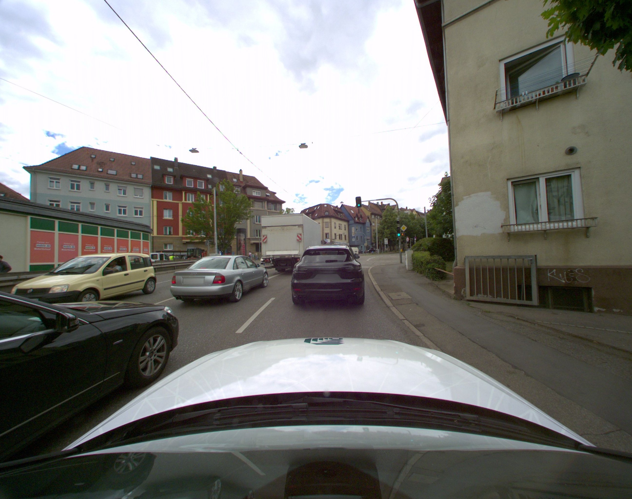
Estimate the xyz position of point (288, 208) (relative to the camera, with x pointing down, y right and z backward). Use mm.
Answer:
(-8573, -7087, -52321)

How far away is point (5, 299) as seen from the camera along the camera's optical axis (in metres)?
1.61

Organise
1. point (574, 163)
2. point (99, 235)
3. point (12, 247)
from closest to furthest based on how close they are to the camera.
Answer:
point (574, 163), point (12, 247), point (99, 235)

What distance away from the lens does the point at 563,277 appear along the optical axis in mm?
5115

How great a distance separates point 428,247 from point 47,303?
53.5ft

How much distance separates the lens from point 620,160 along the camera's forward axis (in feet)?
15.6

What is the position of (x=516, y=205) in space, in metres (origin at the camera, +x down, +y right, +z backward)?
(-1.02, 4.78, -5.76)

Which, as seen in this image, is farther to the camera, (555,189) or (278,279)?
(278,279)

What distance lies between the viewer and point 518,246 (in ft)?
18.5

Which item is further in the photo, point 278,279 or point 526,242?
point 278,279

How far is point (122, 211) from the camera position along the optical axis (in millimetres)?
40569

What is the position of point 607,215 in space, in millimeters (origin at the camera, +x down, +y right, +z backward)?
(-658, 5875, -4847)

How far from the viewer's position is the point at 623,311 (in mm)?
4627

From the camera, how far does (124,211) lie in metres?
43.5

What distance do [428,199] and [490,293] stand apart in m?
11.5

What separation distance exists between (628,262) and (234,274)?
8.90 m

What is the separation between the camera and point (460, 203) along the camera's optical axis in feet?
20.8

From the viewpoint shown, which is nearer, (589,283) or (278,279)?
(589,283)

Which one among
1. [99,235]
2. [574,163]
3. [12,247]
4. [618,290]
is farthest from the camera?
[99,235]

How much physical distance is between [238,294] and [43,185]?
48.8 meters

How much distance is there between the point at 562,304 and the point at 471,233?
236 centimetres

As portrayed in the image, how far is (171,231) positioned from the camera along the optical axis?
147 feet

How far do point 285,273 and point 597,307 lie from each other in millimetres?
12354
